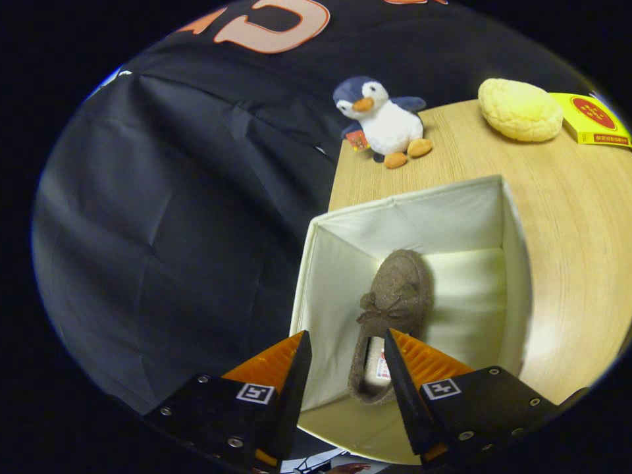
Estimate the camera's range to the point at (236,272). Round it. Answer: approx. 67 centimetres
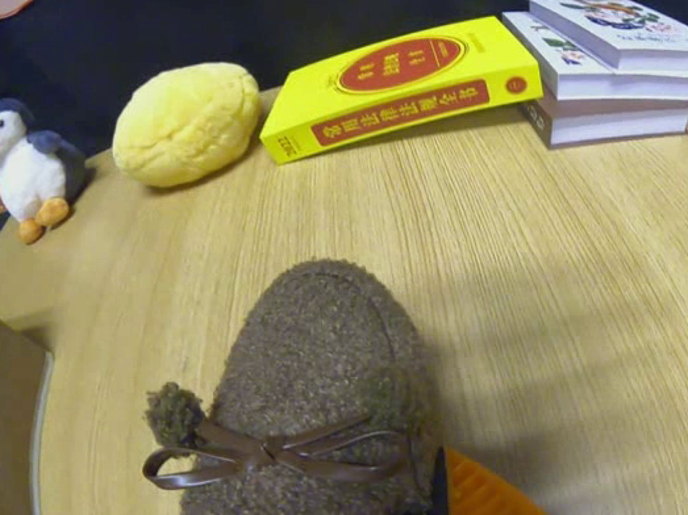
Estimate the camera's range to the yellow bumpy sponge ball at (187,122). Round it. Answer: approx. 38 centimetres
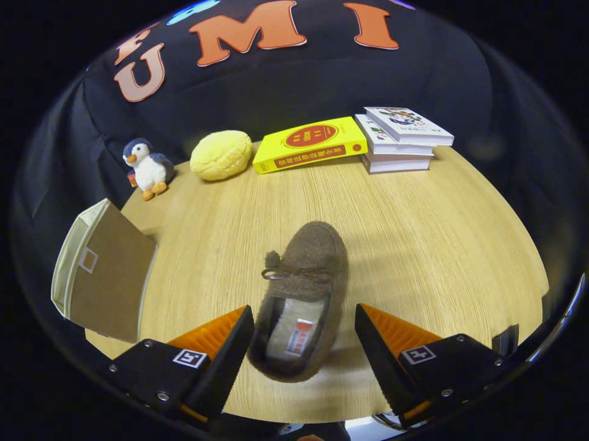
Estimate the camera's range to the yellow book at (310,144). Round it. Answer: approx. 42 centimetres
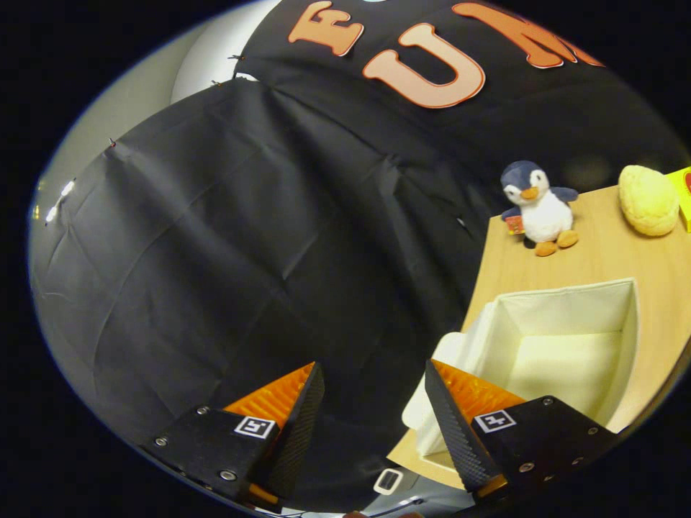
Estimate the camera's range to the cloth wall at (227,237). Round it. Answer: approx. 61 centimetres
